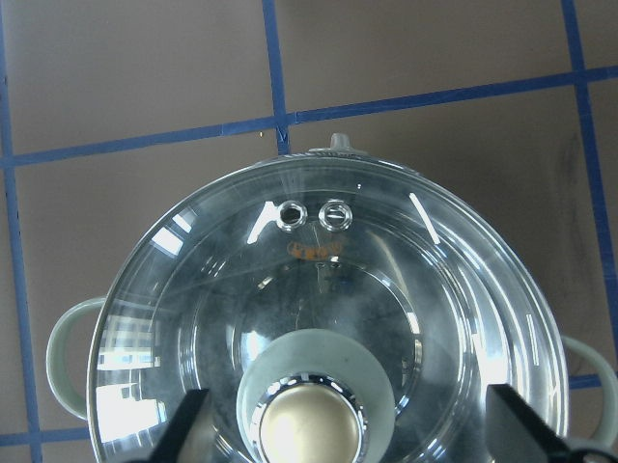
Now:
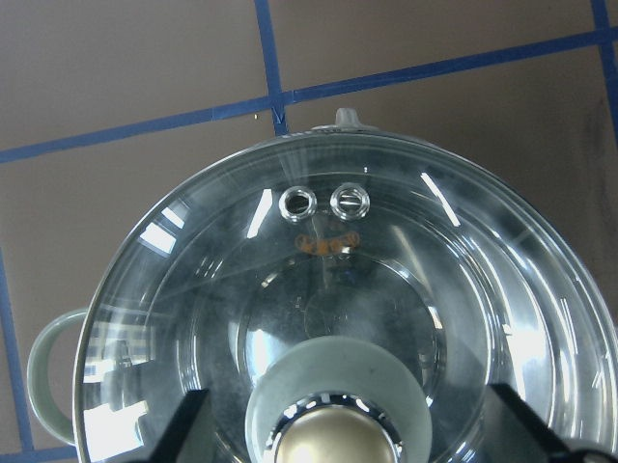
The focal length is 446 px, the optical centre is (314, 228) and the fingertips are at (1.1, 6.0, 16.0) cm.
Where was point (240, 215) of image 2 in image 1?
[242, 223]
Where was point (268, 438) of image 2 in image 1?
[254, 412]
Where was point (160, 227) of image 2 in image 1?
[170, 231]
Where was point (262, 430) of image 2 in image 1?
[250, 406]
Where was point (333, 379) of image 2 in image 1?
[312, 363]
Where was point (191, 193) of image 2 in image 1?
[200, 202]
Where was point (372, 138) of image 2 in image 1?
[357, 162]
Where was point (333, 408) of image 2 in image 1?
[311, 385]
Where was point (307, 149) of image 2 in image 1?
[303, 168]
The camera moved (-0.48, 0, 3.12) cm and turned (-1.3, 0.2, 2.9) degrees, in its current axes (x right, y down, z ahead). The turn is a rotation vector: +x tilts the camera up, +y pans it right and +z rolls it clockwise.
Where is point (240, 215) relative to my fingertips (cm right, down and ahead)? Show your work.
Match in image 1: (242, 223)
Lens distortion: small
With the camera's turn undone = (242, 223) rotated by (1.3, -0.2, -2.9) degrees = (240, 217)
Parallax in y = 217 - 215 = 2 px, too small to triangulate
Estimated depth ≈ 21.7 cm
Right of the camera = (x - centre x) × depth / focal length = (240 - 314) × 21.7 / 446 = -3.6 cm
Down from the camera = (y - centre y) × depth / focal length = (215 - 228) × 21.7 / 446 = -0.6 cm
Offset = (right, down, depth) - fingertips = (-3.6, -0.6, 21.7) - (1.1, 6.0, 16.0) = (-4.7, -6.6, 5.7) cm
Between the fingers? no
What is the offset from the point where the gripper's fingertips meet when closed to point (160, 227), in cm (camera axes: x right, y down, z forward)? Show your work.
Match in image 1: (170, 231)
Lens distortion: small
With the camera's turn undone = (170, 231) rotated by (1.3, -0.2, -2.9) degrees = (168, 228)
Parallax in x = 168 - 160 = 8 px, too small to triangulate
Estimated depth ≈ 20.4 cm
Right of the camera = (x - centre x) × depth / focal length = (160 - 314) × 20.4 / 446 = -7.0 cm
Down from the camera = (y - centre y) × depth / focal length = (227 - 228) × 20.4 / 446 = 0.0 cm
Offset = (right, down, depth) - fingertips = (-7.0, 0.0, 20.4) - (1.1, 6.0, 16.0) = (-8.1, -6.0, 4.4) cm
Between the fingers? no
